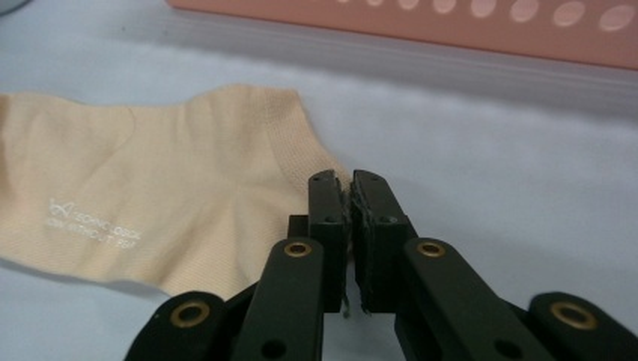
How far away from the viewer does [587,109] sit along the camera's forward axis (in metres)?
0.126

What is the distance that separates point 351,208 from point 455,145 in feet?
0.196

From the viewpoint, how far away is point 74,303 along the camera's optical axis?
115mm

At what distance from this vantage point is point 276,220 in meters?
0.098

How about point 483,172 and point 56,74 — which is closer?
point 483,172

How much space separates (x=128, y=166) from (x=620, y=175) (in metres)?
0.177

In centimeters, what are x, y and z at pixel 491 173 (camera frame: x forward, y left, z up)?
(11.8, -6.3, 0.2)

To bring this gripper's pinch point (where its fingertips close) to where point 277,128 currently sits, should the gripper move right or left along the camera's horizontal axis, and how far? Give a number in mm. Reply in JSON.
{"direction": "left", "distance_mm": 24}

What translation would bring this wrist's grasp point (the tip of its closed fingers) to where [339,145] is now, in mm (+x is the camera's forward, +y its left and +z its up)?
(21, 0, 21)

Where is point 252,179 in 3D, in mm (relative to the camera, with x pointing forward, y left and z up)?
(112, 22, 0)

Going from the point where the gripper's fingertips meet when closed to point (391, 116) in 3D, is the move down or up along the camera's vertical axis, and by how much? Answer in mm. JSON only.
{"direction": "up", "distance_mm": 33}

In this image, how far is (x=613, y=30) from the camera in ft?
0.397

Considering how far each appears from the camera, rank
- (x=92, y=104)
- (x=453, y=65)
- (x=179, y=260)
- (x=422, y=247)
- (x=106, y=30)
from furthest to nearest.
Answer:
(x=106, y=30)
(x=92, y=104)
(x=453, y=65)
(x=179, y=260)
(x=422, y=247)

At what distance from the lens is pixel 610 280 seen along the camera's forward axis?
0.096 meters

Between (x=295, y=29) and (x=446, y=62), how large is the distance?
0.080 meters

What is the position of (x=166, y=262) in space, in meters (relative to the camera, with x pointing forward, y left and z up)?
(0.096, 0.045, -0.024)

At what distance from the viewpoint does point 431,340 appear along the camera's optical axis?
0.194ft

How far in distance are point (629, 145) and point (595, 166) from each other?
16 millimetres

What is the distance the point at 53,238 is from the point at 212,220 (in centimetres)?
7.0

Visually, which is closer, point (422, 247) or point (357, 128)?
point (422, 247)

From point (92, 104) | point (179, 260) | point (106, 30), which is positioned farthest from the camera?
point (106, 30)

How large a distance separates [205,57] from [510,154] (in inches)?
6.01

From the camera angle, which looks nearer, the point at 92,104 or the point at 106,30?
the point at 92,104

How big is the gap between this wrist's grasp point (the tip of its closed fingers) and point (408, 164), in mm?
31

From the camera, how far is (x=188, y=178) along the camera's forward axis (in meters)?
0.117

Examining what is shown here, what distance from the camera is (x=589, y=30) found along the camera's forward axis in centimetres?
12.4

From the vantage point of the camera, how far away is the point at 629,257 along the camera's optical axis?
0.323ft
